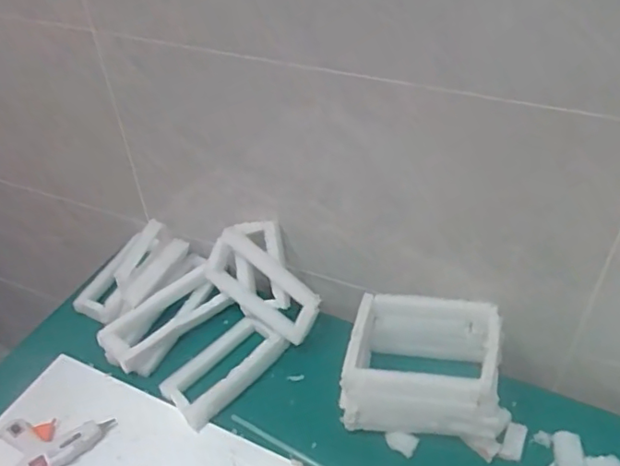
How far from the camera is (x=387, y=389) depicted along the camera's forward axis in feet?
2.619

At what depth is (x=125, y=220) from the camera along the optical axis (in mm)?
1202

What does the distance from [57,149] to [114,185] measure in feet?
0.437

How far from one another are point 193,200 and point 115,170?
6.11 inches

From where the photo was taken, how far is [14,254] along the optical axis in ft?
5.415

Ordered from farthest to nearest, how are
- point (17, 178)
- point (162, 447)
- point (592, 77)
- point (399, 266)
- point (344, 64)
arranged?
point (17, 178) > point (399, 266) > point (162, 447) > point (344, 64) > point (592, 77)

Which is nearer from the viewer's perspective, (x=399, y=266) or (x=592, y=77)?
(x=592, y=77)

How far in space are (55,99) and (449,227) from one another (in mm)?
731

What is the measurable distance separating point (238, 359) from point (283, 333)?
84 millimetres

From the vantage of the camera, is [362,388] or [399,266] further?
[399,266]

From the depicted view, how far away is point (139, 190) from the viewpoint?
1135 mm

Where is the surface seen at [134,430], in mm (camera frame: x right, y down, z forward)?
(-265, 297, 878)

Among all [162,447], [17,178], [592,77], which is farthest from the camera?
[17,178]

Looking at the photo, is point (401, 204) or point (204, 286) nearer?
point (401, 204)

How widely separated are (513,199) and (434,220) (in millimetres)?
132

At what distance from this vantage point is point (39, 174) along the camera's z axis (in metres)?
1.231

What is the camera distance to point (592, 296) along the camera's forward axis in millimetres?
832

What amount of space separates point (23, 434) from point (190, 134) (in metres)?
0.529

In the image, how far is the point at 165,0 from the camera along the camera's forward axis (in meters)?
0.923

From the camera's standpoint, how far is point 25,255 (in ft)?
5.384

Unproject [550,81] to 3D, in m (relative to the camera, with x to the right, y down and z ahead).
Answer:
(0.280, -0.177, 0.681)

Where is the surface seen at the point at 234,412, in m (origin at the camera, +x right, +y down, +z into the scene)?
(-0.118, 0.282, 0.915)

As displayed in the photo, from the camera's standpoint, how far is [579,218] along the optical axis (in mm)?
784
